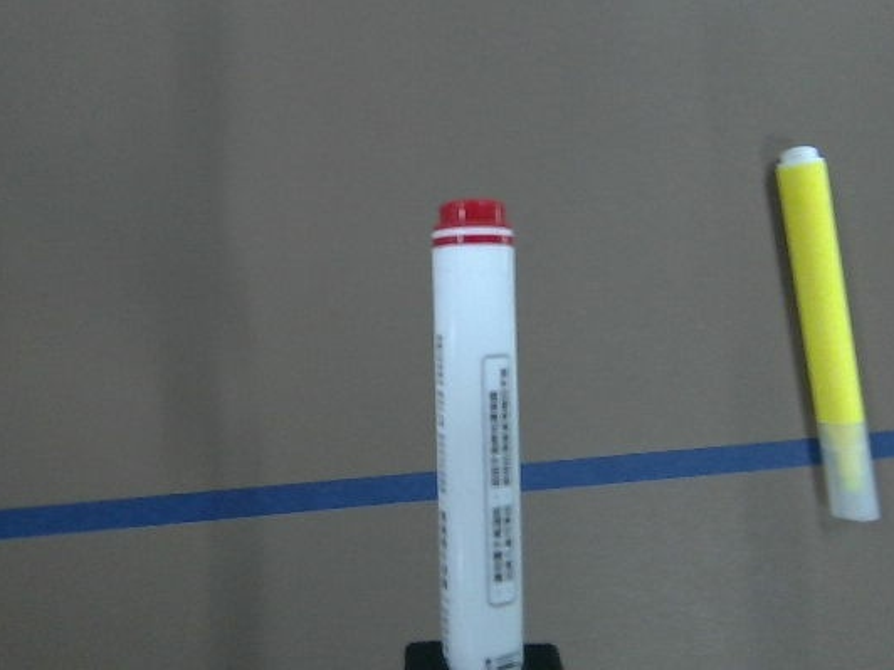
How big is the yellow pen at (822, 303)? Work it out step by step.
True span ≈ 13.9 cm
Opposite edges: (798, 146), (855, 520)
Apparent span = √((855 − 798)² + (520 − 146)²) = 378 px
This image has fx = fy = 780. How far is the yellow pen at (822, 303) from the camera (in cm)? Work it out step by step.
Depth = focal length × true span ÷ apparent span = 780 × 13.9 ÷ 378 = 28.7 cm
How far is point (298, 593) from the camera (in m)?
0.271
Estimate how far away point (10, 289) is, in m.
0.261
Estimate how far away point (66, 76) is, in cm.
26.1
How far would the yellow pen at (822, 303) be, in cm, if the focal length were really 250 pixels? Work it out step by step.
Depth = focal length × true span ÷ apparent span = 250 × 13.9 ÷ 378 = 9.2 cm
